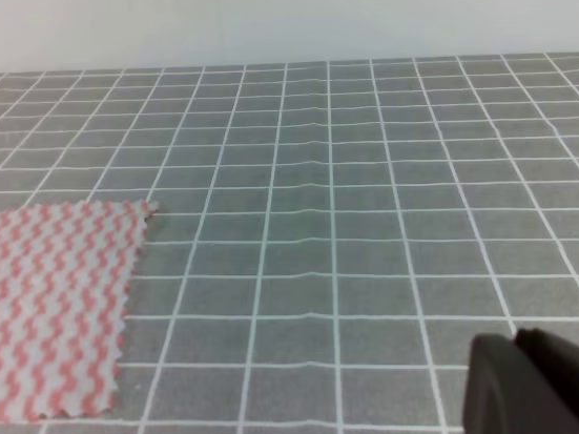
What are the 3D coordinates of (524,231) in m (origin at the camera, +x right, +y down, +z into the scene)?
(0.152, 0.010, 0.423)

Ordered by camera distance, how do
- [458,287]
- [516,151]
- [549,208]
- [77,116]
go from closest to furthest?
[458,287], [549,208], [516,151], [77,116]

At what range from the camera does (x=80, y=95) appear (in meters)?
0.684

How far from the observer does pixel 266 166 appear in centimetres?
52.3

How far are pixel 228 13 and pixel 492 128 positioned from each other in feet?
1.042

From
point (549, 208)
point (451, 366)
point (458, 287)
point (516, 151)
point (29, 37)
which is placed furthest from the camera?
point (29, 37)

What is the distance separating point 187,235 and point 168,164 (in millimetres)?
115

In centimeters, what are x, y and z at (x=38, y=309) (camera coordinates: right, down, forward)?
(-15.1, 5.5, 37.8)

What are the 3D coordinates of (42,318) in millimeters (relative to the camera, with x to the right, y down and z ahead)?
(-145, 60, 370)

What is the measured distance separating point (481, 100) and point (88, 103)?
15.30 inches

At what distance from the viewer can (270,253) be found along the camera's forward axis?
41.7 centimetres

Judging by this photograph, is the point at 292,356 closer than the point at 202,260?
Yes

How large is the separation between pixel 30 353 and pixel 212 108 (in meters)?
0.348

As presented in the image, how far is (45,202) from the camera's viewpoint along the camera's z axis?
0.490 meters

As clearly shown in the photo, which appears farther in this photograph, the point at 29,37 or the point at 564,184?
the point at 29,37

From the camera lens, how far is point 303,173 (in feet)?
1.668

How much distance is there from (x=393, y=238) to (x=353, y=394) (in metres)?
0.140

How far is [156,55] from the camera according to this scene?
74.0 centimetres

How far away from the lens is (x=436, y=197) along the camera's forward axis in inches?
18.40

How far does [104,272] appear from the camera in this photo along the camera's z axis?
0.406 meters

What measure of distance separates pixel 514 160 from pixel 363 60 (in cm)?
27.0

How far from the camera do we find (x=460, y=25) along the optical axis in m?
0.704

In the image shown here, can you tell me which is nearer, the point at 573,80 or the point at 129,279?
the point at 129,279
